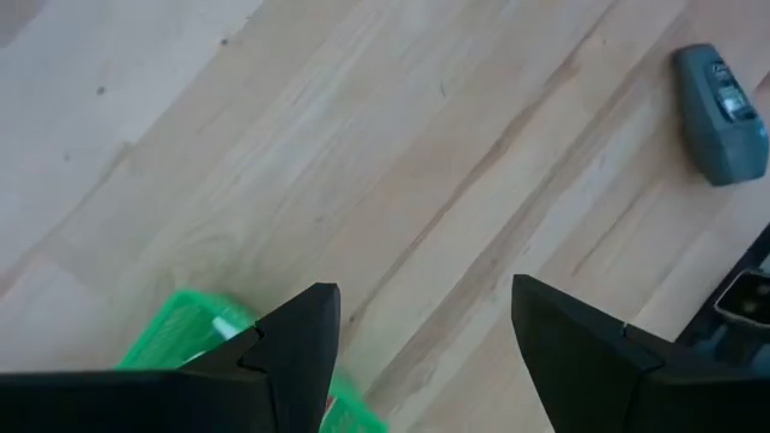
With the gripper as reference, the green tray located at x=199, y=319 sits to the left.
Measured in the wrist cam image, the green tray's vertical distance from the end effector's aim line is 8.6 cm down.
